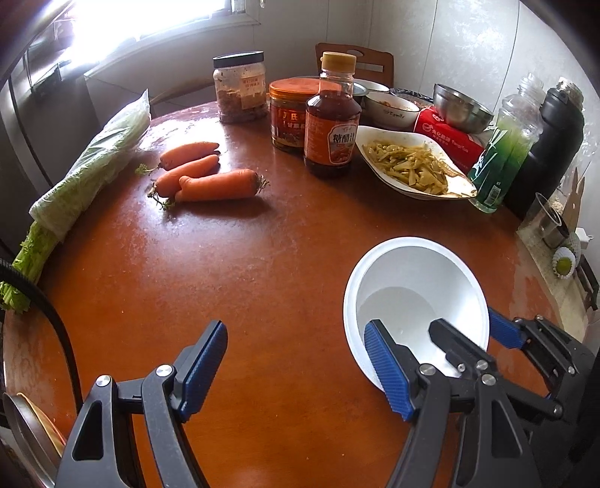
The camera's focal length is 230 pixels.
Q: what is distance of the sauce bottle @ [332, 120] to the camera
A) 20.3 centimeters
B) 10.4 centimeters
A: A)
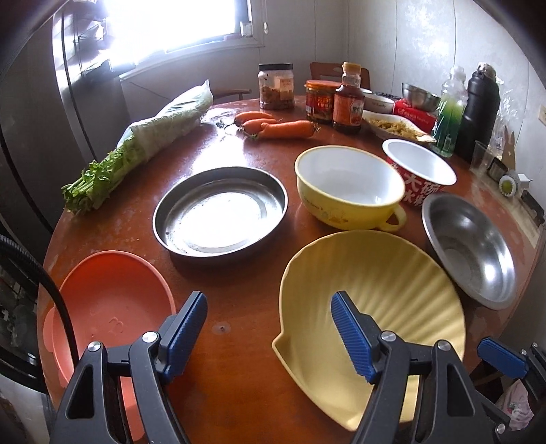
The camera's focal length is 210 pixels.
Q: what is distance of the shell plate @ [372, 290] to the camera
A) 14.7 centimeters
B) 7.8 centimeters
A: A)
